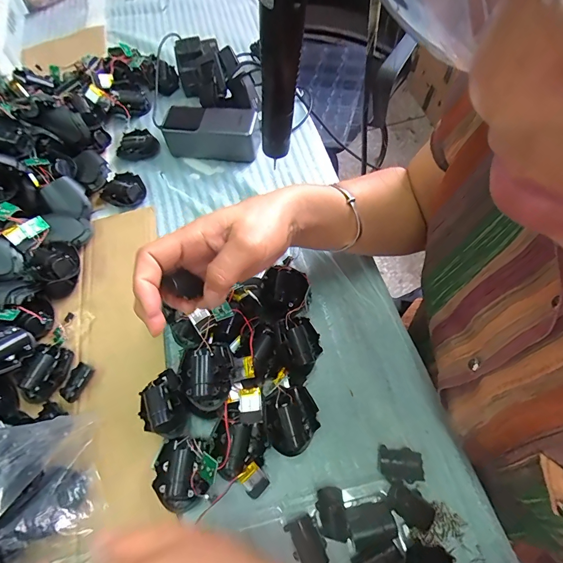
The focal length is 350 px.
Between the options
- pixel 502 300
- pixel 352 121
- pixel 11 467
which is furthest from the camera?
pixel 352 121

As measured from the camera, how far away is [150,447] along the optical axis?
336 mm

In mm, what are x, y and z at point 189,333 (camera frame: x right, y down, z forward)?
(-94, 53, 363)

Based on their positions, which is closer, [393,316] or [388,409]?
[388,409]

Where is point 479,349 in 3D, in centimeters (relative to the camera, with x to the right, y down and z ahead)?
(14.0, 4.8, 24.8)

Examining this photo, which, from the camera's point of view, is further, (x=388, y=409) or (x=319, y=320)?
(x=319, y=320)

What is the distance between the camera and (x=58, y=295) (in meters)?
0.423

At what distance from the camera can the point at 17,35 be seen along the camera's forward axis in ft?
2.220

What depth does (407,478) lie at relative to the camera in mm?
312

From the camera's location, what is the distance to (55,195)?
45.5cm

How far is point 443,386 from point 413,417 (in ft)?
0.262

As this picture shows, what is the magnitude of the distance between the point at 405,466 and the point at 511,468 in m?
0.105

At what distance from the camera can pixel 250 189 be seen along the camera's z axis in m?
0.489

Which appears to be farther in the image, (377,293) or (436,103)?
(436,103)

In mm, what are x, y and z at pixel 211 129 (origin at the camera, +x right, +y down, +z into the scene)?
(-96, -208, 483)

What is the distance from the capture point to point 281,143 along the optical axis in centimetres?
40.4

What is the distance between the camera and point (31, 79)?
0.554 metres

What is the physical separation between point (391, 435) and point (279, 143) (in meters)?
0.332

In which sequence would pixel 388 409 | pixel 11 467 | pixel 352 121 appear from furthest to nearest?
pixel 352 121 > pixel 388 409 > pixel 11 467

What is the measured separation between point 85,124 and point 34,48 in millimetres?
322

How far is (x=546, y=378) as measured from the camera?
0.198m

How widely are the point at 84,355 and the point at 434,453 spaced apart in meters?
0.375

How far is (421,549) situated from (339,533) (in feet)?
0.222
